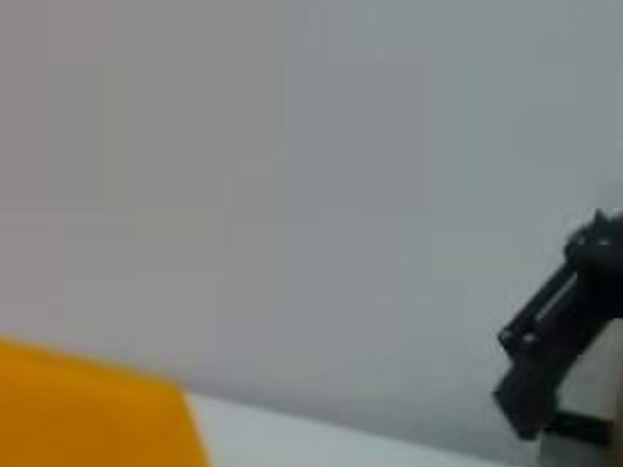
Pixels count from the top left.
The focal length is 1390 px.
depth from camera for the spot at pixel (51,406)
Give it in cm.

51.0 cm

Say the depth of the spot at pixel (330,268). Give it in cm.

81.1 cm

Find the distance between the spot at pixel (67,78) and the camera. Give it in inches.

32.0 in

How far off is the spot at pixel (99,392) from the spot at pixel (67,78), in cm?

34.6 cm

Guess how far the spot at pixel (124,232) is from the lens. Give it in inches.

32.6 in

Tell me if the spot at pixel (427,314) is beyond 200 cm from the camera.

nope

